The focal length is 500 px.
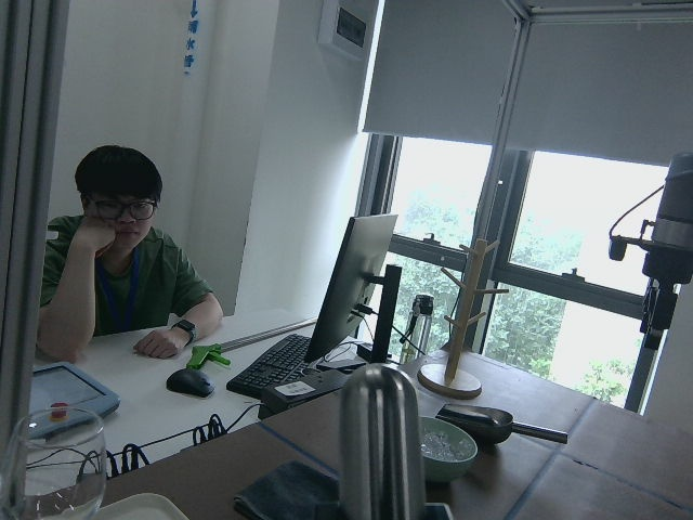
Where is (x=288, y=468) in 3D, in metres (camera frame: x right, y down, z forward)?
(-0.082, 0.288, 0.706)

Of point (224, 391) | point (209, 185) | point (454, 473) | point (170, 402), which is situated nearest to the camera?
point (454, 473)

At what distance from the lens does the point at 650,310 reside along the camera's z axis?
2.783 feet

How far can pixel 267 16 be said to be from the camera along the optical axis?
7.153ft

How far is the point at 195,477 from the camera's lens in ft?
2.206

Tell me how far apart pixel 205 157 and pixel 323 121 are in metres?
0.625

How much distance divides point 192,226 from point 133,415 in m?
1.604

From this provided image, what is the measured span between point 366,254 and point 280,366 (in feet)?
1.257

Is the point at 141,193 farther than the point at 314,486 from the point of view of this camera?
Yes

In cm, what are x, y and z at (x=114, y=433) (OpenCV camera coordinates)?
(-42.4, 31.1, 91.6)

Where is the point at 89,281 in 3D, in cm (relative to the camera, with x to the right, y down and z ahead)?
(-61.6, 4.3, 120.3)

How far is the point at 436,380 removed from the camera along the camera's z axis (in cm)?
115.1

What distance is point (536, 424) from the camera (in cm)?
104.1

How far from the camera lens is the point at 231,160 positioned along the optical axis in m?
2.339

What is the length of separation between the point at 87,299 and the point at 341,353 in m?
0.692

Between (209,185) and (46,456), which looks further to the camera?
(209,185)

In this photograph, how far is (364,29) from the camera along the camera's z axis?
264.2 cm

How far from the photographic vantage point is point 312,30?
93.28 inches

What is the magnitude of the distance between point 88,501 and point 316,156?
234.5cm

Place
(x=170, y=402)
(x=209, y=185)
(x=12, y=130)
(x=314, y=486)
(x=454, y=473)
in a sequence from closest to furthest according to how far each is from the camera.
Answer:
(x=12, y=130), (x=314, y=486), (x=454, y=473), (x=170, y=402), (x=209, y=185)

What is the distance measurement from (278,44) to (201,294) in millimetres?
1259

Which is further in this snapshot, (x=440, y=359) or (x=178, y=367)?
(x=440, y=359)

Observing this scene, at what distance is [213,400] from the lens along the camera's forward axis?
3.636ft
